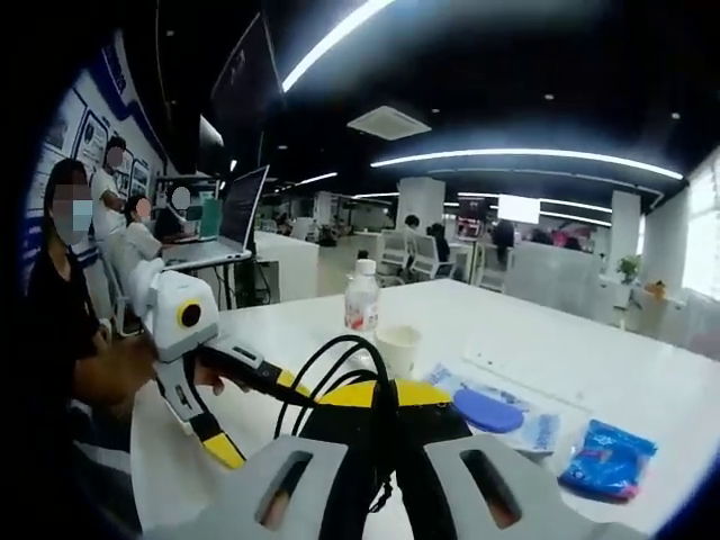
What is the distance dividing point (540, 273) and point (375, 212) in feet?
15.216

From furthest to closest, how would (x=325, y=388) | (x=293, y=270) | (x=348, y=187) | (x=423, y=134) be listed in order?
1. (x=348, y=187)
2. (x=423, y=134)
3. (x=293, y=270)
4. (x=325, y=388)

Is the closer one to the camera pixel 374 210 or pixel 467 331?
pixel 467 331

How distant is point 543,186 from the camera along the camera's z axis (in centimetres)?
388.9

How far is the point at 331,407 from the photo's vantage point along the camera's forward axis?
7.7 cm

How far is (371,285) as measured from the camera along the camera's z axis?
0.381 meters

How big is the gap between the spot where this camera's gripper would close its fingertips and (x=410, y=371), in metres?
0.227

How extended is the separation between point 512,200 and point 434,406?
11.568ft

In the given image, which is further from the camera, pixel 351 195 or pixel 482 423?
pixel 351 195

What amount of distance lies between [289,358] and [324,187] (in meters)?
5.490

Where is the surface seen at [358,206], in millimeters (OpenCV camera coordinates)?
(-525, -1563, 5324)

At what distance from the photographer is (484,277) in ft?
8.127

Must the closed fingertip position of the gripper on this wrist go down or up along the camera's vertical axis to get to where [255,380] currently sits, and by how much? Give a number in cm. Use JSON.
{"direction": "down", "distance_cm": 4.4}

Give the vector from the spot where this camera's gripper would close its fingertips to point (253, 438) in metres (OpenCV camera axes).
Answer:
(-0.158, 0.132, 0.070)

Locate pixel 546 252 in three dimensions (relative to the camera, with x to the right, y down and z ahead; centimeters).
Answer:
(79.1, -10.6, 95.1)

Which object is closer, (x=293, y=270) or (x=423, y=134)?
(x=293, y=270)

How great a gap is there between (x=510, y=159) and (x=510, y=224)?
98.70 inches

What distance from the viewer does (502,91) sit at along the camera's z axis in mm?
1861

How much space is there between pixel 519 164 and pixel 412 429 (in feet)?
16.930

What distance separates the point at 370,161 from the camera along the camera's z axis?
16.065 feet

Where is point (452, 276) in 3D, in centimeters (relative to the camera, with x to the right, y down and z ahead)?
(99.8, 2.1, 324.6)

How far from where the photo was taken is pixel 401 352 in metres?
0.311

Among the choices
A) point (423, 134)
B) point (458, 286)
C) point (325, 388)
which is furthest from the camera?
point (423, 134)

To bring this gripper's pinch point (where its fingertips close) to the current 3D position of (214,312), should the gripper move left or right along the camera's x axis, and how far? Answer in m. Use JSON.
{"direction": "left", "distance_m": 0.164}

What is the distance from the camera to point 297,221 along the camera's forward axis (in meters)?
2.848

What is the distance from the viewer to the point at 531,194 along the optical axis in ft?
13.319

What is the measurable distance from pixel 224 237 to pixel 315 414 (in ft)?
2.665
